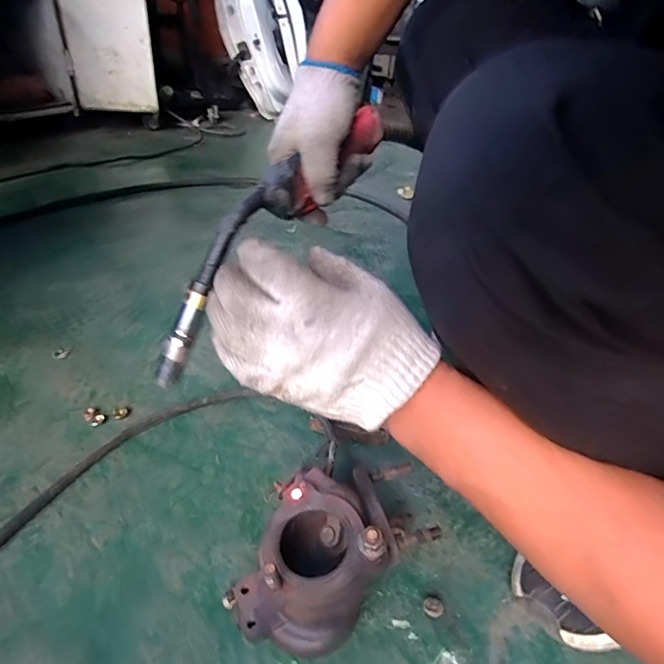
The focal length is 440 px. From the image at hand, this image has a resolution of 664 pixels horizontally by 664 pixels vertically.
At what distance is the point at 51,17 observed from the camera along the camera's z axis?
1.565 metres

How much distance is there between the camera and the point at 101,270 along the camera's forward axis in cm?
86.1

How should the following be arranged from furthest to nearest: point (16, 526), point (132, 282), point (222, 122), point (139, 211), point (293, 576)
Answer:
point (222, 122), point (139, 211), point (132, 282), point (16, 526), point (293, 576)

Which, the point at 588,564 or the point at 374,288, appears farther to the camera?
the point at 374,288

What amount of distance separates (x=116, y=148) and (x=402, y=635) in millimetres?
1667

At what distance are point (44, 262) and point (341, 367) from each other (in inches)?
32.78

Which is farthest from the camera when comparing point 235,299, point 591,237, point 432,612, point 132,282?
point 132,282

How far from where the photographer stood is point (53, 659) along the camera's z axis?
0.347 metres

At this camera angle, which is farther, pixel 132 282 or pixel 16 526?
pixel 132 282

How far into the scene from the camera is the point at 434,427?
28.0 cm

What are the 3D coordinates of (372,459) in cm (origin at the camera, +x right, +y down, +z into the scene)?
(4.8, 15.2, 52.8)

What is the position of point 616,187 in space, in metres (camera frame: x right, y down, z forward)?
(0.101, -0.051, 0.157)

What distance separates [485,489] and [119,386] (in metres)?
0.513

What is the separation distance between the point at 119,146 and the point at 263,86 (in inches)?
36.05

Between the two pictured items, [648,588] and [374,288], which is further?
[374,288]

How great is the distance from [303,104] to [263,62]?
6.739 feet

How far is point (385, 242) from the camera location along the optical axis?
1.091 meters

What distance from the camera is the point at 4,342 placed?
2.168ft

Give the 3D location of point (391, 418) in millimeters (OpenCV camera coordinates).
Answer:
(40, 57, 293)

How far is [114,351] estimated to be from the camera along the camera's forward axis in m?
0.666

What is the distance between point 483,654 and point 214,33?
2.757 m

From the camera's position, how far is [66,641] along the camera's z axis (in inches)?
14.11

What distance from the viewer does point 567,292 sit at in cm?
16.3
